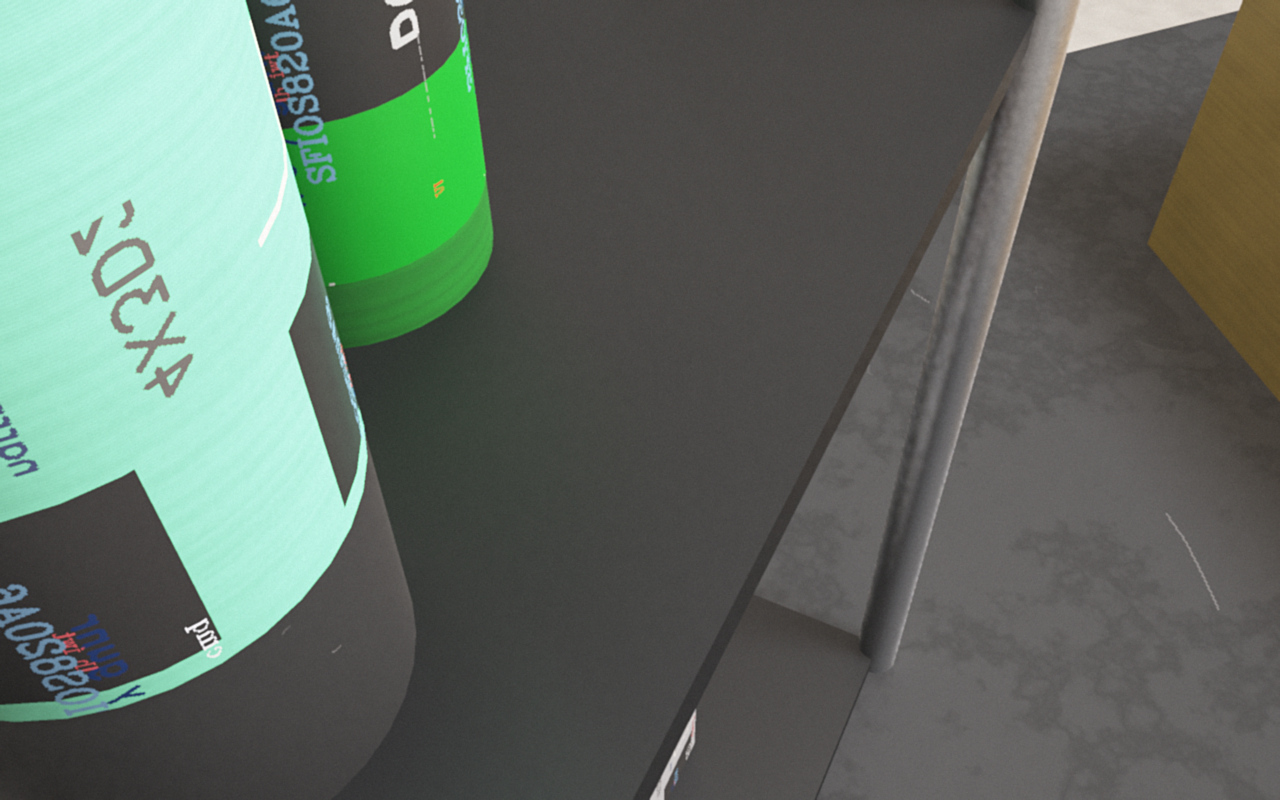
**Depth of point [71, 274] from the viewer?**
3.5 inches

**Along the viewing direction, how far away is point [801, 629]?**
20.6 inches

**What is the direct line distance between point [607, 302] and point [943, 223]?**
21.4 inches

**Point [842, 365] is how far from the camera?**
8.2 inches

